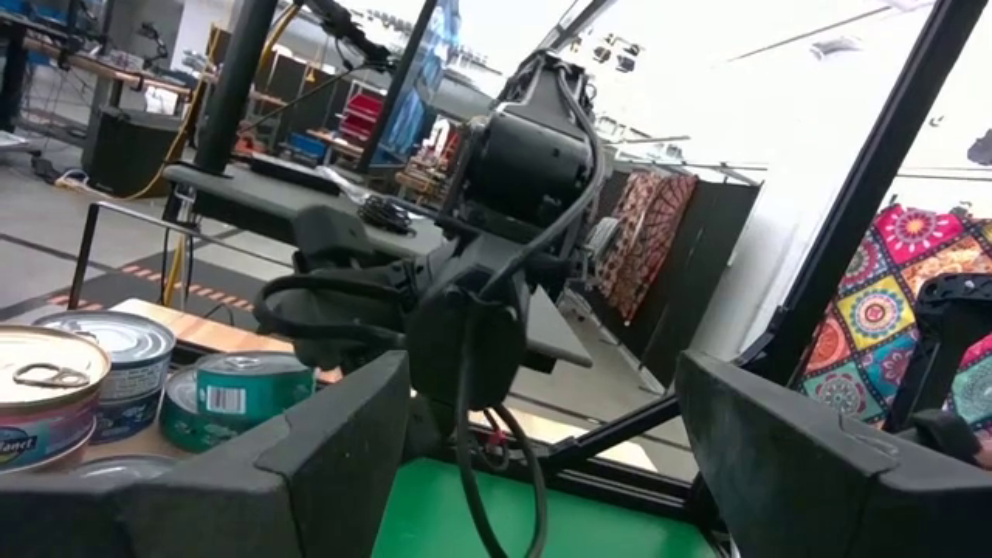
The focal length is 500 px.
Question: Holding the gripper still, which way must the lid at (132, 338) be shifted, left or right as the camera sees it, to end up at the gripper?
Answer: Right

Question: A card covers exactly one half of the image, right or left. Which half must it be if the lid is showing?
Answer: Right

